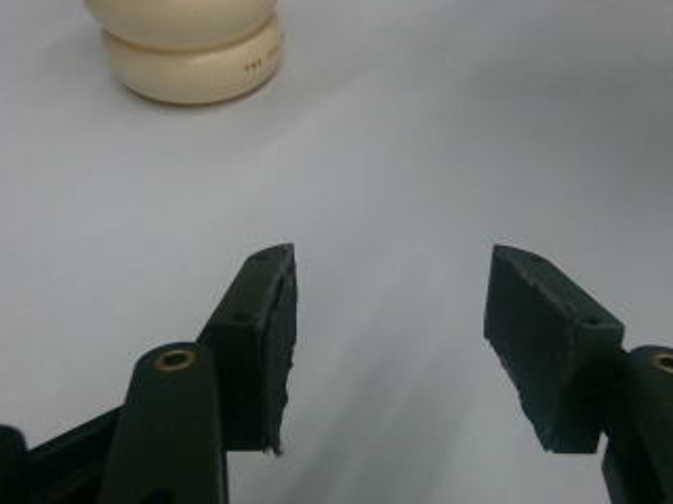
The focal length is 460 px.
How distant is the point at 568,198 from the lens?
23.2 centimetres

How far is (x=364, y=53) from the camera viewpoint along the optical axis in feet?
1.00

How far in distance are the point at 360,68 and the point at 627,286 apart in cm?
20.2

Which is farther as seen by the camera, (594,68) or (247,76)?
(594,68)

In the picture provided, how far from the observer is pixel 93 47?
0.979 feet

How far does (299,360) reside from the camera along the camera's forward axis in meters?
0.18

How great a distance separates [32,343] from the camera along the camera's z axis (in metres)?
0.18

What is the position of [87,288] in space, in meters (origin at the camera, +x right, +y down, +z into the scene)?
(-0.104, 0.015, 0.193)

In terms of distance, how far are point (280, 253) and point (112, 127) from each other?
0.20m

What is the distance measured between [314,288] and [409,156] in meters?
0.10

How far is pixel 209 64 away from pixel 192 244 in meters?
0.10

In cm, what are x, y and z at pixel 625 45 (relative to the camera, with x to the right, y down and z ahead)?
(21.3, -15.3, 32.6)

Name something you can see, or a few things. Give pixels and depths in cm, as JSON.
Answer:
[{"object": "cup", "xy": [188, 47], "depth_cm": 23.3}]

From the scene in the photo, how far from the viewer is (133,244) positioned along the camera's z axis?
0.21m

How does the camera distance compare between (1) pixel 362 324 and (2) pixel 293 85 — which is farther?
(2) pixel 293 85

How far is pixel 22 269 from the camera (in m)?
0.20

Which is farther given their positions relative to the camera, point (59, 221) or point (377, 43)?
point (377, 43)

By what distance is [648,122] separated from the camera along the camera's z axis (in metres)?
0.27
